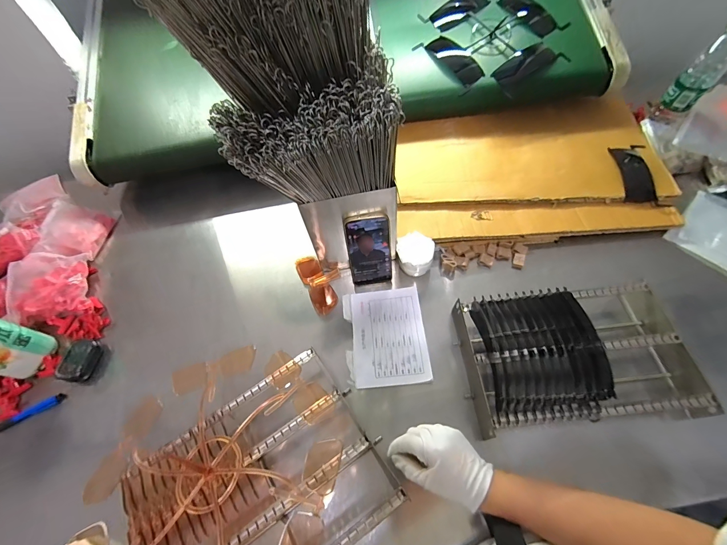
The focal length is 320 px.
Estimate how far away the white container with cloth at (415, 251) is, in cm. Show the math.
Edges: (415, 231), (415, 277)
Real size parallel to the image plane ≈ 8.9 cm
Size in the image = 277 - 231 = 46 px
Distance = focal length · real size / size in the image = 320 · 8.9 / 46 = 61.9 cm
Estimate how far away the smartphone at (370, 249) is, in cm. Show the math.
Edges: (364, 214), (374, 283)
Real size parallel to the image plane ≈ 12.5 cm
Size in the image = √((374 - 364)² + (283 - 214)²) = 70 px
Distance = focal length · real size / size in the image = 320 · 12.5 / 70 = 57.1 cm
